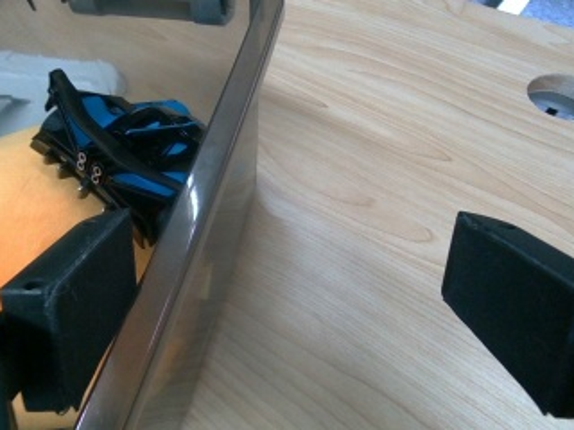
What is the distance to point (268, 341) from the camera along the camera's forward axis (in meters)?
0.21

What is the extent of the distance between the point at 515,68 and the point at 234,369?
12.33 inches

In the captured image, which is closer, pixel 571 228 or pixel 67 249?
pixel 67 249

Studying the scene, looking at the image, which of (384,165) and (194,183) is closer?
(194,183)

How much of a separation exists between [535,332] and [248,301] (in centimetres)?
16.5

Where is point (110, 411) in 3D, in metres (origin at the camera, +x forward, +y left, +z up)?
(0.066, 0.031, -0.035)

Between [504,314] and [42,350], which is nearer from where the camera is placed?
[42,350]

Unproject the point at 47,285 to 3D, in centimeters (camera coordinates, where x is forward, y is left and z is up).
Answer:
(5.9, 3.9, -1.1)

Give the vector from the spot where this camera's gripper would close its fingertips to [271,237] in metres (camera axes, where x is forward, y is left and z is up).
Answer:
(0.135, 0.008, -0.008)

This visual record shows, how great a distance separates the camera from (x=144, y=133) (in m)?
0.15

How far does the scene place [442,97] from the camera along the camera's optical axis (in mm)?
311

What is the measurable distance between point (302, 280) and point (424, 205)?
9.4 cm

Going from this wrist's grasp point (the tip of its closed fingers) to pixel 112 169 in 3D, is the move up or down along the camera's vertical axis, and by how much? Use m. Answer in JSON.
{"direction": "up", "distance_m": 0.022}

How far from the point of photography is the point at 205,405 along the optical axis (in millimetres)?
195

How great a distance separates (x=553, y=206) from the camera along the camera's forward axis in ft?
0.84

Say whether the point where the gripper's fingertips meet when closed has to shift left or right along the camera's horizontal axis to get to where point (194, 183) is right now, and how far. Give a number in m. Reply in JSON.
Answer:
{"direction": "left", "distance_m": 0.025}

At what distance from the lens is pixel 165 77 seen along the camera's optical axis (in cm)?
33.3

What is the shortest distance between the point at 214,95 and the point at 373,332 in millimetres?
220

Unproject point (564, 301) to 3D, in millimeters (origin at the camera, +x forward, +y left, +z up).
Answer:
(71, -47, -15)

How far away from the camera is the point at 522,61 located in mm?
330

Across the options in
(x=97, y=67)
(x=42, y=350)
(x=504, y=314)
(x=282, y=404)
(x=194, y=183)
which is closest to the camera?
(x=42, y=350)

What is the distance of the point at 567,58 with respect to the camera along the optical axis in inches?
13.05

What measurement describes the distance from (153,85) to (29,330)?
309 mm

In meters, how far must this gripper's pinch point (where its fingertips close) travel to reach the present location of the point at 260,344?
0.12

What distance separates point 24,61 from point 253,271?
318mm

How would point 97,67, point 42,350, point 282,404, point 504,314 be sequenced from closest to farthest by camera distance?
point 42,350 → point 504,314 → point 282,404 → point 97,67

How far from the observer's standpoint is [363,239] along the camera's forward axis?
0.25m
